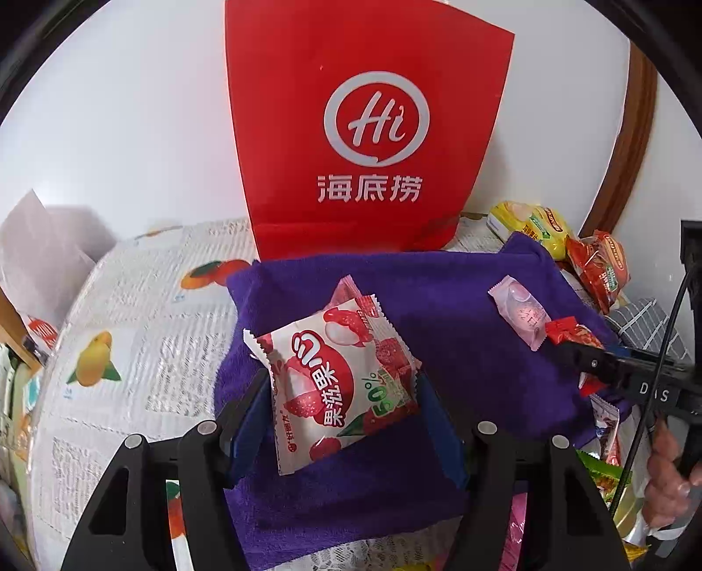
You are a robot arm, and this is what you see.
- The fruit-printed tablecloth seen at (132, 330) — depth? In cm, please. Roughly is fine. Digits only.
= 21
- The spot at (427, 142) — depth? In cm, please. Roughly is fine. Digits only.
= 19
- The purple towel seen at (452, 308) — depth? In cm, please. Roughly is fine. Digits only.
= 24
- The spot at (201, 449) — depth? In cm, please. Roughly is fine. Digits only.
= 6
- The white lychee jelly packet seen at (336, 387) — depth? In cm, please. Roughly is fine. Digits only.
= 10
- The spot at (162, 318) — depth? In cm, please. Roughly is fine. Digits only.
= 22
